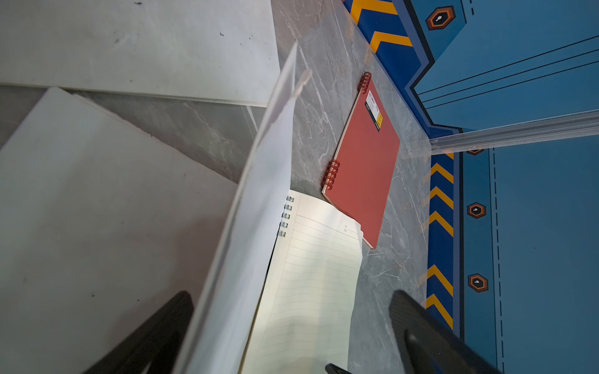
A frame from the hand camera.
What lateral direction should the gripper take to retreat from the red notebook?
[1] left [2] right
[1]
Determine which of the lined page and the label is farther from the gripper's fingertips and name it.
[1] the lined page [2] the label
[2]
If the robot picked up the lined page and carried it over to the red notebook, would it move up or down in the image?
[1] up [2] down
[1]
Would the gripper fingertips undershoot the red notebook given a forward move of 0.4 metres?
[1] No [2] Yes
[1]
